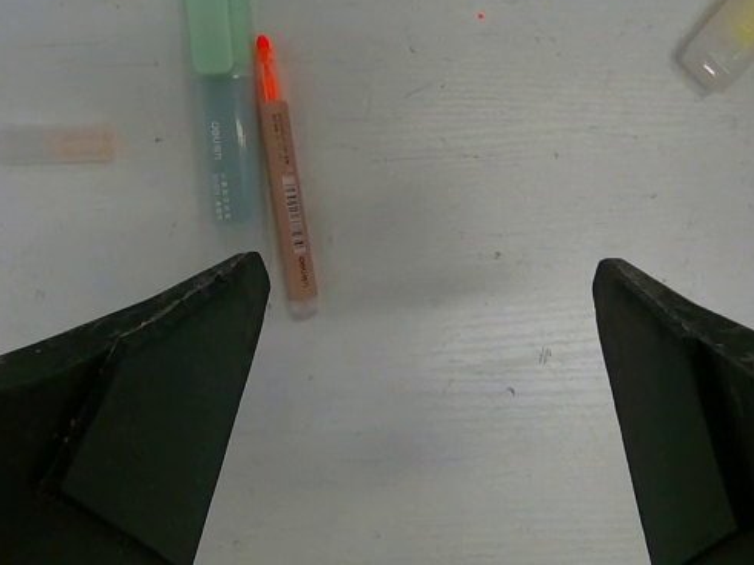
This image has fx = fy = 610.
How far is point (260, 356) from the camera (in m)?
0.23
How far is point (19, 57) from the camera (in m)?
0.23
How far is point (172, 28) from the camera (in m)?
0.23
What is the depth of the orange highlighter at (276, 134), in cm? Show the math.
True span ≈ 10.8 cm
Edge pixels: (261, 35), (305, 314)
Span in pixels = √((305 − 261)² + (314 − 35)²) = 282 px
Distance = focal length × true span / span in pixels = 610 × 10.8 / 282 = 23.4 cm
